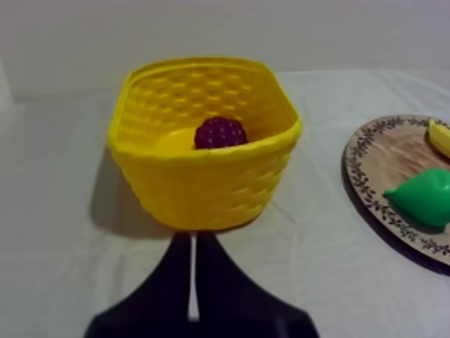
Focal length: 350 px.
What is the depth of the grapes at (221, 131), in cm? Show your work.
Physical size: about 6.3 cm
Endpoints: (195, 135), (243, 128)
Size in the image = sqrt((243 - 195)^2 + (135 - 128)^2) = 49 px
Distance from the camera = focal length * physical size / size in the image = 350 * 6.3 / 49 = 45.0 cm
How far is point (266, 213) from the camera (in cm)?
38.8
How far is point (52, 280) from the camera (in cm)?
33.6
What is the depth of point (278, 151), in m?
0.307
